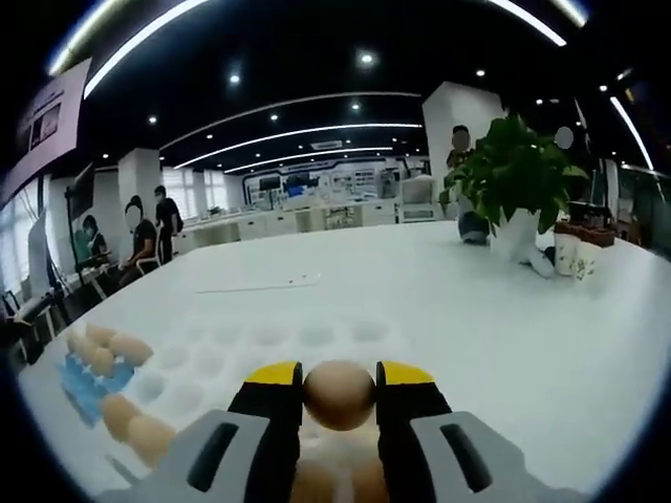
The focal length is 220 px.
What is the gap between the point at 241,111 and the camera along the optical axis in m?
3.165

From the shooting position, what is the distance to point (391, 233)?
799 mm

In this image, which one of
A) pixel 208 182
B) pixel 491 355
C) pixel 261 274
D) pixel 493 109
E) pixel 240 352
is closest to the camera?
pixel 491 355

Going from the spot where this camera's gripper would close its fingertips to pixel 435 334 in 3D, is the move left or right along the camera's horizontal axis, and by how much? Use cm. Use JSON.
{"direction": "right", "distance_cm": 10.5}

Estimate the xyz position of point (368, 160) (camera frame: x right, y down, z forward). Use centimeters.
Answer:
(74.5, -251.6, 520.2)

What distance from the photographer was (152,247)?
5.256ft

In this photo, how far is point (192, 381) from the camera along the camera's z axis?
6.49 inches

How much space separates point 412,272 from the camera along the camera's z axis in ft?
1.412

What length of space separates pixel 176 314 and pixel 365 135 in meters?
5.733

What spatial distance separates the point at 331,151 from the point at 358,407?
5780mm

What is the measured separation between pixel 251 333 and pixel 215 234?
3.409 m

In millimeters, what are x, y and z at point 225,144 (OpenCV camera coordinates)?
(-2806, -2870, 4421)

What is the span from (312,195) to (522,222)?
290.9 centimetres

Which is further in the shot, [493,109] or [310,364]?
[493,109]

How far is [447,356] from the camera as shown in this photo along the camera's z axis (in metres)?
0.200

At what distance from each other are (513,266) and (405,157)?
5.681 meters

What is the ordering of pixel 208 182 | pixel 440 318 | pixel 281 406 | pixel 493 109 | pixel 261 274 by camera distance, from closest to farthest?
pixel 281 406, pixel 440 318, pixel 261 274, pixel 493 109, pixel 208 182

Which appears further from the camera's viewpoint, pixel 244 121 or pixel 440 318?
pixel 244 121

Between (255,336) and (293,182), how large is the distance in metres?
5.399

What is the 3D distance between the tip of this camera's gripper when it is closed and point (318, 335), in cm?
15.2

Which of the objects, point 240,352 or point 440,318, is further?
point 440,318

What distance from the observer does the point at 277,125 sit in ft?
13.610

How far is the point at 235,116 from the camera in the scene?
326.5cm

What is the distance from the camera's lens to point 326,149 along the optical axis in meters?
5.117

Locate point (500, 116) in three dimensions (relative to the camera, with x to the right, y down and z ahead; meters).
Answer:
(2.565, -2.275, 2.244)

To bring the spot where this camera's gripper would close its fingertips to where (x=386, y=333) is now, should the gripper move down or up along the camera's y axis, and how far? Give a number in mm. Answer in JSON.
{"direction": "down", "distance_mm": 36}

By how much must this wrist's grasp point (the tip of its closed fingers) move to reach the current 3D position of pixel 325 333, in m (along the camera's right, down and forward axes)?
(-0.029, 0.040, 0.145)
